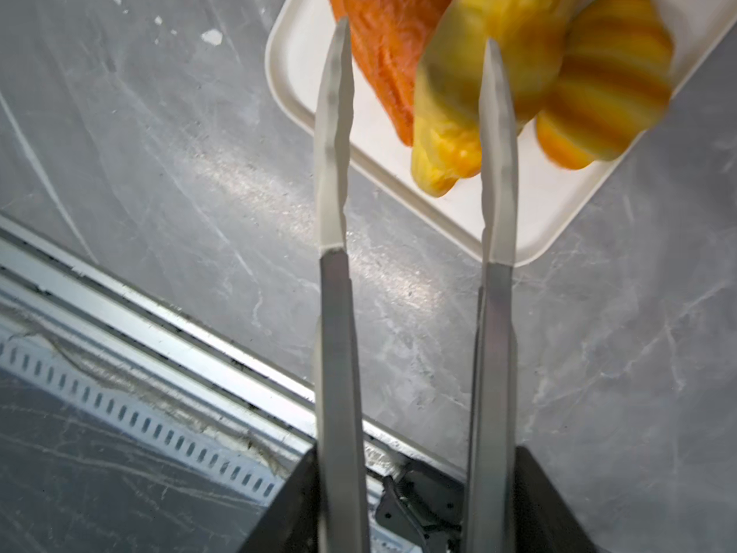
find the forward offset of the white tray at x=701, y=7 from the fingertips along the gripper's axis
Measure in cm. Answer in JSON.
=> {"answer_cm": 20.3}
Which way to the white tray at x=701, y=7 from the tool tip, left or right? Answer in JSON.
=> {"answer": "right"}
